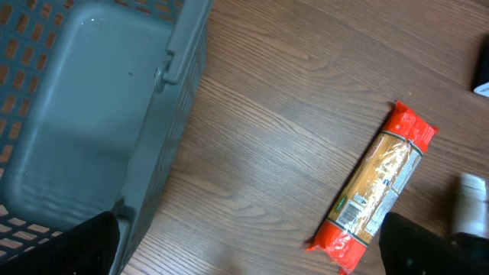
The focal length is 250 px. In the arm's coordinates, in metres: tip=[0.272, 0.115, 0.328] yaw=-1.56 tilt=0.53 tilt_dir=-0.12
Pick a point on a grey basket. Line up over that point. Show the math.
Grey basket: pixel (99, 87)
Going straight down, the gripper lands at: (229, 170)
Gap right in the picture ≈ -0.219 m
Gap up in the picture ≈ 0.138 m
Picture right, in the arm's axes = (cos(yaw), sin(yaw)) = (cos(-1.56), sin(-1.56)) = (0.011, -1.000)
Picture up, in the arm's axes = (-sin(yaw), cos(yaw)) = (1.000, 0.011)
Move = gap right * picture right + gap up * picture up = -0.219 * (0.011, -1.000) + 0.138 * (1.000, 0.011) = (0.136, 0.221) m
Target = tip + move = (0.272, 0.115) + (0.136, 0.221) = (0.408, 0.336) m
Distance to move = sqrt(0.136^2 + 0.221^2) = 0.259 m
Already lined up (within 0.02 m)? 0.259 >= 0.02, so no
